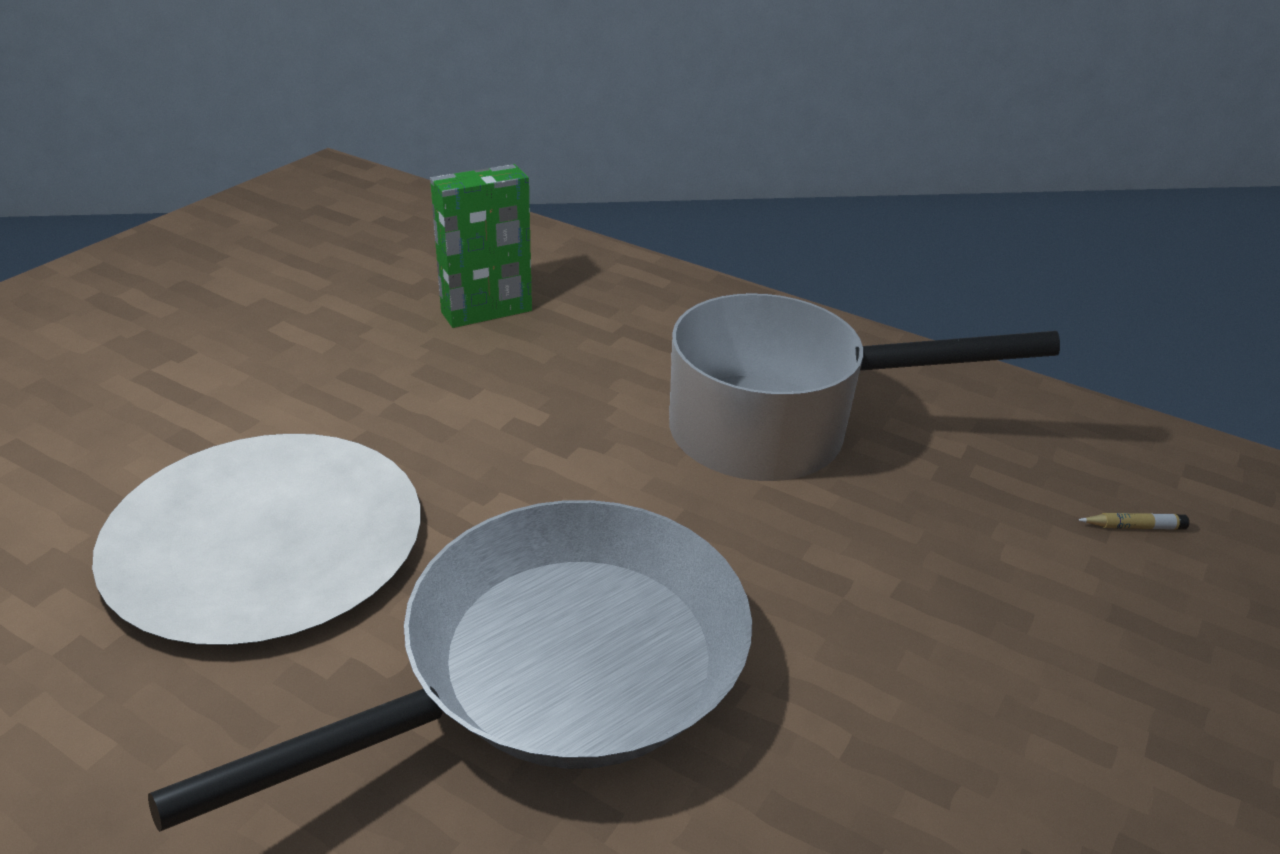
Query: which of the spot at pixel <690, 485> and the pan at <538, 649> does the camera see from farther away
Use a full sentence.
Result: When the spot at pixel <690, 485> and the pan at <538, 649> are compared by camera distance, the farther is the spot at pixel <690, 485>.
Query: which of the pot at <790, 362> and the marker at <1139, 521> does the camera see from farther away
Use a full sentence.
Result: When the pot at <790, 362> and the marker at <1139, 521> are compared by camera distance, the farther is the pot.
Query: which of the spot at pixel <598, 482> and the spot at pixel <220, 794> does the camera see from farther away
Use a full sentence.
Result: When the spot at pixel <598, 482> and the spot at pixel <220, 794> are compared by camera distance, the farther is the spot at pixel <598, 482>.
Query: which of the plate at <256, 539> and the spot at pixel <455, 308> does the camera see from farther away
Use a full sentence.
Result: When the plate at <256, 539> and the spot at pixel <455, 308> are compared by camera distance, the farther is the spot at pixel <455, 308>.
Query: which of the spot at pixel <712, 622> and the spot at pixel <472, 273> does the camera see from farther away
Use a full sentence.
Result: When the spot at pixel <712, 622> and the spot at pixel <472, 273> are compared by camera distance, the farther is the spot at pixel <472, 273>.
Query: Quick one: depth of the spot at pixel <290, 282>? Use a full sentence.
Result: Measured from the camera, the spot at pixel <290, 282> is 1181 mm away.
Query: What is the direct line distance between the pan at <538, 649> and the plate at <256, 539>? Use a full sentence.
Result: The vector from the pan at <538, 649> to the plate at <256, 539> has a length of 255 mm.
